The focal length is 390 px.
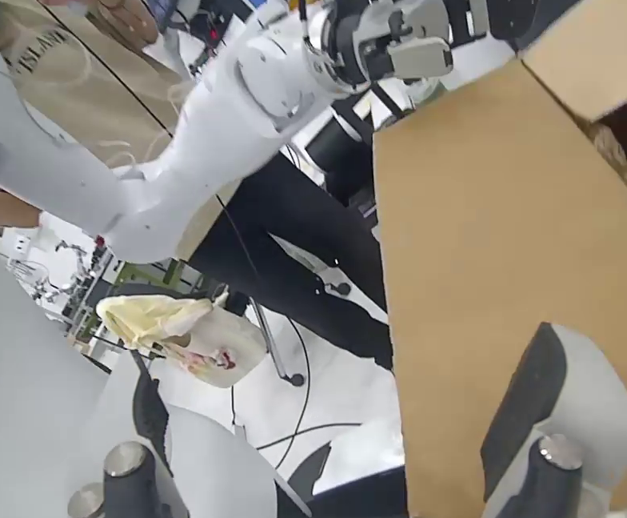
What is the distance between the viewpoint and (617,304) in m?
0.140

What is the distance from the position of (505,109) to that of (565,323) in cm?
17.5

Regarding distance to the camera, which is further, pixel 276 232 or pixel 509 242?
pixel 276 232

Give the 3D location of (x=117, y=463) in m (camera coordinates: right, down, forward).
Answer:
(-0.040, 0.042, 0.076)

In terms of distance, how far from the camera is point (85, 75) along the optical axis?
68.4 centimetres

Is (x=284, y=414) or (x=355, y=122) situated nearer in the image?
(x=355, y=122)

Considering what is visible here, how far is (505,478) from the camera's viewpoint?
7.1 cm

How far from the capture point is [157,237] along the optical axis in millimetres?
545

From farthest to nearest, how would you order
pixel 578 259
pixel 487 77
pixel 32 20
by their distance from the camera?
pixel 32 20 > pixel 487 77 > pixel 578 259

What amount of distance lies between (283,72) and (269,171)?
45.2cm

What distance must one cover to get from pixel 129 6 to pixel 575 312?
0.859 m

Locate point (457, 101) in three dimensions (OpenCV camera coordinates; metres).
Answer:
(0.112, -0.123, 0.312)

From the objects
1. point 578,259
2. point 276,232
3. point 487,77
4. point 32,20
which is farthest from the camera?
point 276,232

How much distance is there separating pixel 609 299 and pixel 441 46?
0.209 m

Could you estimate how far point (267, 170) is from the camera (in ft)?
2.813

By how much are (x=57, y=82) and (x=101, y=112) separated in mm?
71

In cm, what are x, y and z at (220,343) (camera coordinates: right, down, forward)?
(-32.0, 30.0, 130.4)

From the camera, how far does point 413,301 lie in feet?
0.690

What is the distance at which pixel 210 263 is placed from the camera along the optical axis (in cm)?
82.6

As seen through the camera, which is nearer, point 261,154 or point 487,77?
point 487,77

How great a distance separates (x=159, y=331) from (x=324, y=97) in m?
0.985

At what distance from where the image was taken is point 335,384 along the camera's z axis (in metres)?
1.385

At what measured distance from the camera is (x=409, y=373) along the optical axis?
18.3 centimetres
